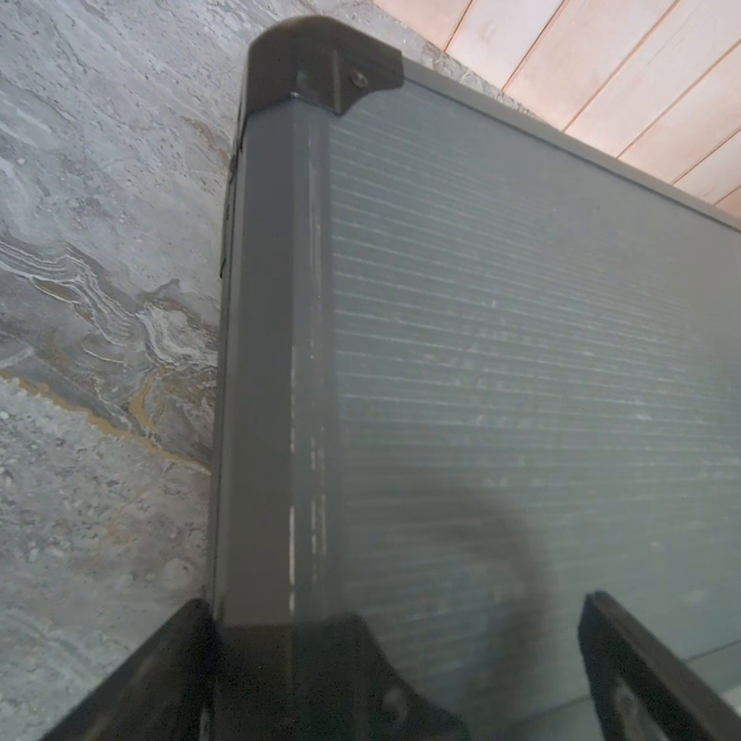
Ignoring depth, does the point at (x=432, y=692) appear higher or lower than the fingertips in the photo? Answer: Lower
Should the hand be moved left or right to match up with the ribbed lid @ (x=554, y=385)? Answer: Right
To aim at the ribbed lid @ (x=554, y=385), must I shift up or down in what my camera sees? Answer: Up
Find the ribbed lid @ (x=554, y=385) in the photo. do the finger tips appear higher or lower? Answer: Lower
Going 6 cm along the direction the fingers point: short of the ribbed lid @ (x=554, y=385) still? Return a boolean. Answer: False
